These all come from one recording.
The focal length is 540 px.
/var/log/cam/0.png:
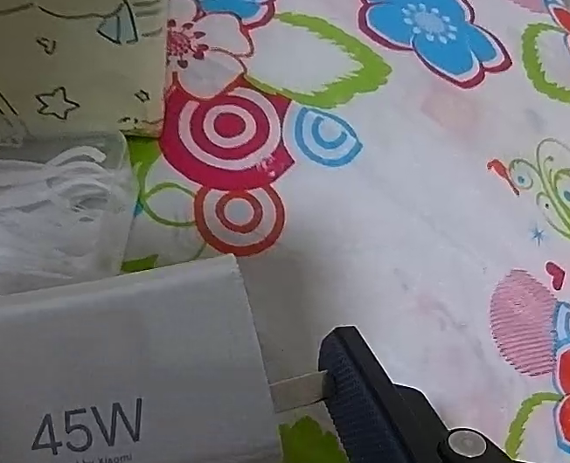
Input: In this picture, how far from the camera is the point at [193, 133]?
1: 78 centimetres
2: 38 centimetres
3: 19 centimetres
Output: 3: 19 centimetres
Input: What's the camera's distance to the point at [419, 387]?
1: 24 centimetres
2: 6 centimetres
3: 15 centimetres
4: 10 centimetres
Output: 3: 15 centimetres
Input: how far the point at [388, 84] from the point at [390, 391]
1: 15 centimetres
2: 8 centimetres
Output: 1: 15 centimetres
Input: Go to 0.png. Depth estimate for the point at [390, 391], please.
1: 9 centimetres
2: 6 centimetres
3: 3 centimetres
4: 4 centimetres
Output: 1: 9 centimetres
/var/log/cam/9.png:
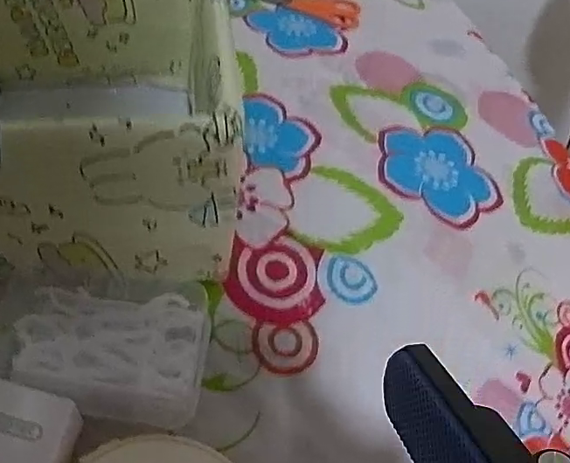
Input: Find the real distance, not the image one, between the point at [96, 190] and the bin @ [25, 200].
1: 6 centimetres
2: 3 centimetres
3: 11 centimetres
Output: 2: 3 centimetres
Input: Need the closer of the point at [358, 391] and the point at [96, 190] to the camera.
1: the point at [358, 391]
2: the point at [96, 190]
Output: 2: the point at [96, 190]
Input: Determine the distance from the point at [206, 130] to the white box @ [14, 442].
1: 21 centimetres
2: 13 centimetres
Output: 2: 13 centimetres
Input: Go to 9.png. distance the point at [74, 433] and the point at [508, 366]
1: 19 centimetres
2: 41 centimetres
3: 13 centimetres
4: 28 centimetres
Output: 1: 19 centimetres
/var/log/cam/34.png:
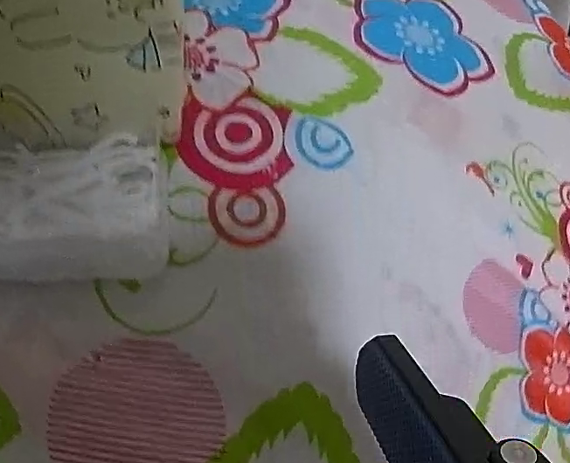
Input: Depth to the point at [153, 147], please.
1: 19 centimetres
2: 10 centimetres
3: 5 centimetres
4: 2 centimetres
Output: 1: 19 centimetres
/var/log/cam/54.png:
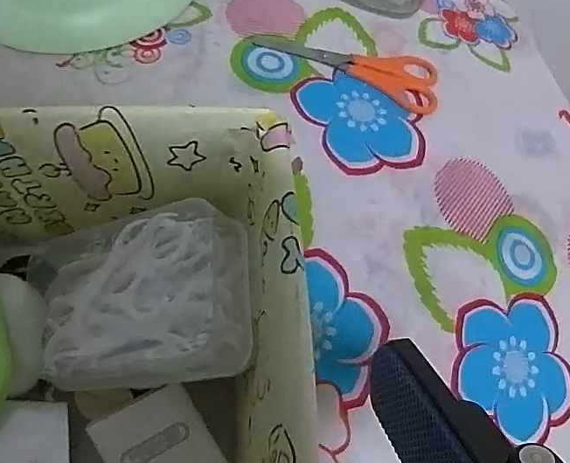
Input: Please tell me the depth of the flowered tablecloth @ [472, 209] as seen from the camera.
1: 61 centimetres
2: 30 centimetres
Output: 2: 30 centimetres
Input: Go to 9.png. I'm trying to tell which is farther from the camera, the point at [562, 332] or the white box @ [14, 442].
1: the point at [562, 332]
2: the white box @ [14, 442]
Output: 1: the point at [562, 332]
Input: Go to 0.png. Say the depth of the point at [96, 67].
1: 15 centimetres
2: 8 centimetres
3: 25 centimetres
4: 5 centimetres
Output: 1: 15 centimetres
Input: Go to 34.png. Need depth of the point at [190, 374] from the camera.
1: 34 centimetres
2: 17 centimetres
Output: 2: 17 centimetres
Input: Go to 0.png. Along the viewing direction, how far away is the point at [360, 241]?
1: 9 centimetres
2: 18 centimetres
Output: 2: 18 centimetres
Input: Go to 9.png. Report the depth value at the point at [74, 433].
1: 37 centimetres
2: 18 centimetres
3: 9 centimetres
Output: 2: 18 centimetres
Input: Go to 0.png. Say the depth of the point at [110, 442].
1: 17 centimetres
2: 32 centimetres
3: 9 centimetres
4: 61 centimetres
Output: 3: 9 centimetres
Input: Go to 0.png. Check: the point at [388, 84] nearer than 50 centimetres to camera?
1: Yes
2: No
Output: 1: Yes
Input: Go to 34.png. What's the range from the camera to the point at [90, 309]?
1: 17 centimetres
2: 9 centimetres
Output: 1: 17 centimetres
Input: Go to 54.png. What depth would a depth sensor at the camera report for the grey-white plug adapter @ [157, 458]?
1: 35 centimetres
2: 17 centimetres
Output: 2: 17 centimetres
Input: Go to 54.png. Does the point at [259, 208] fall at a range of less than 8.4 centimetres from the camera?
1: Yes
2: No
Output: 2: No
